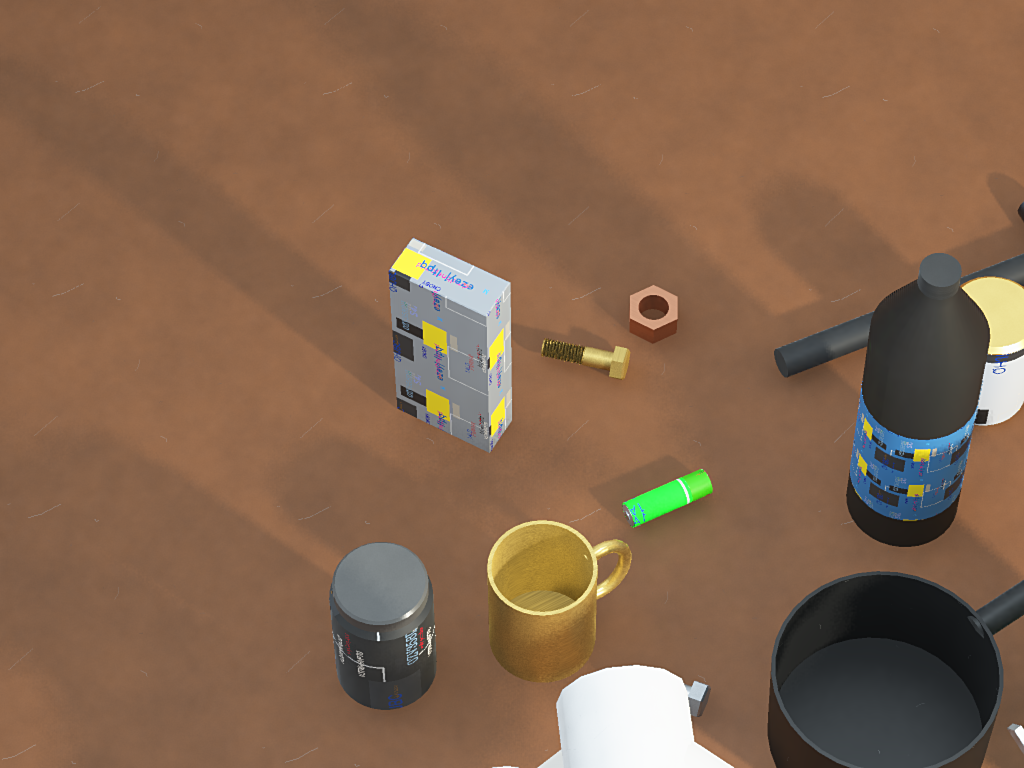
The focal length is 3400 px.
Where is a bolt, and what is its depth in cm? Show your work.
Position in the image: (589, 356)
Edge pixels: (543, 344), (627, 365)
Size in the image = sqrt((627 - 543)**2 + (365 - 344)**2) = 87 px
Real size ~ 7.1 cm
Depth = focal length * real size / size in the image = 3400 * 7.1 / 87 = 277.5 cm
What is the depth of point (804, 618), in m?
2.542
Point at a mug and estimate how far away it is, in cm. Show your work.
Position in the image: (547, 598)
Edge pixels: (525, 679), (569, 527)
Size in the image = sqrt((569 - 525)**2 + (679 - 527)**2) = 158 px
Real size ~ 12.5 cm
Depth = focal length * real size / size in the image = 3400 * 12.5 / 158 = 269.0 cm
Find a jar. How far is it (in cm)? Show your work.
Position in the image: (383, 626)
Edge pixels: (332, 630), (434, 621)
Size in the image = sqrt((434 - 332)**2 + (630 - 621)**2) = 102 px
Real size ~ 7.6 cm
Depth = focal length * real size / size in the image = 3400 * 7.6 / 102 = 253.3 cm
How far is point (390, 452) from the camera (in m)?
2.710
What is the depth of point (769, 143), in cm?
287.9
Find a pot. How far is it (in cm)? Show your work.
Position in the image: (887, 675)
Edge pixels: (771, 669), (1002, 669)
Size in the image = 1002 - 771 = 231 px
Real size ~ 17.1 cm
Depth = focal length * real size / size in the image = 3400 * 17.1 / 231 = 251.7 cm
